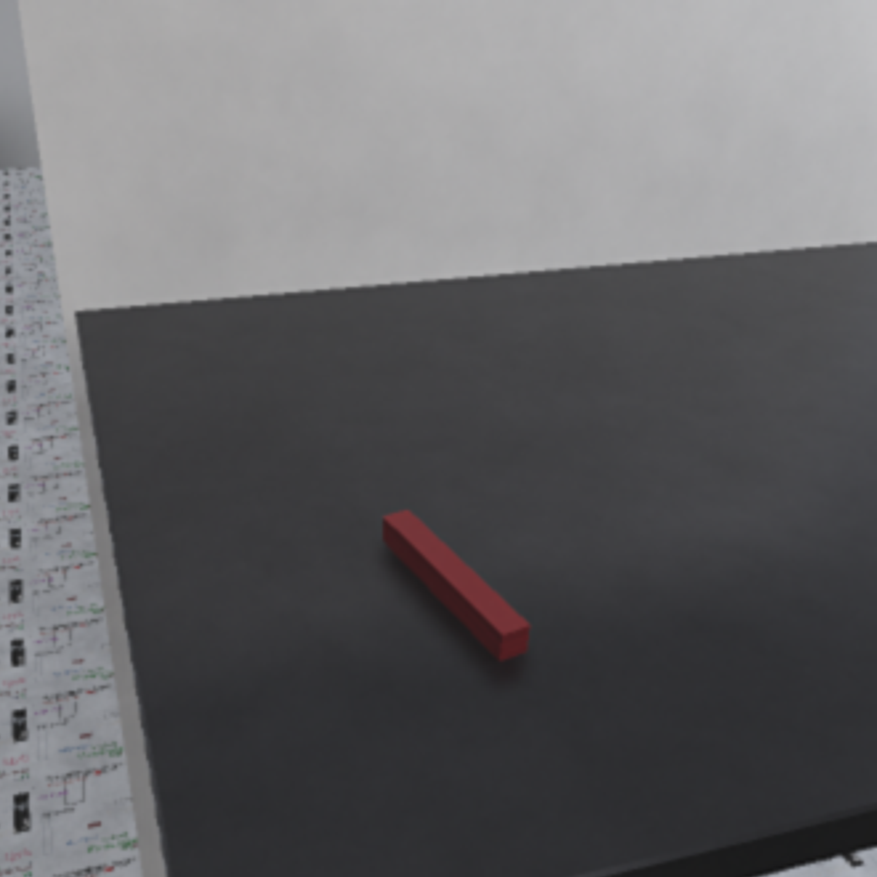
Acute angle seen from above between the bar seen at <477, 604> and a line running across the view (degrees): 59 degrees
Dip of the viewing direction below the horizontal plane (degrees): 28 degrees
